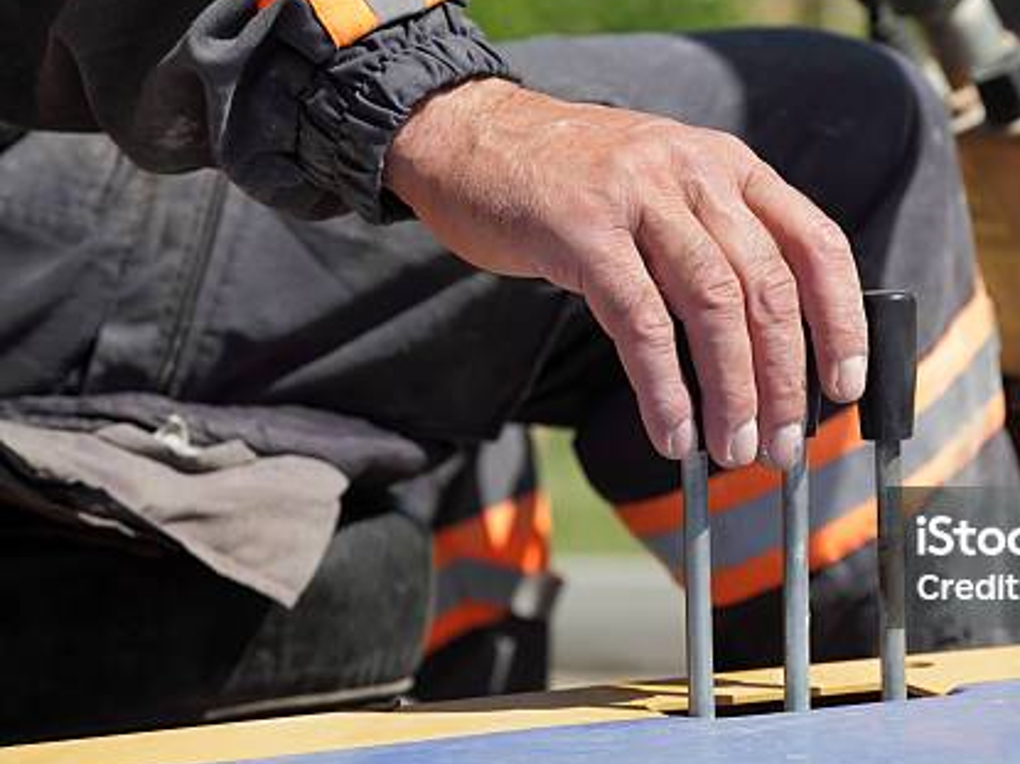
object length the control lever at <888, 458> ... 0.14 metres
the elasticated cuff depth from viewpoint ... 1.41 metres
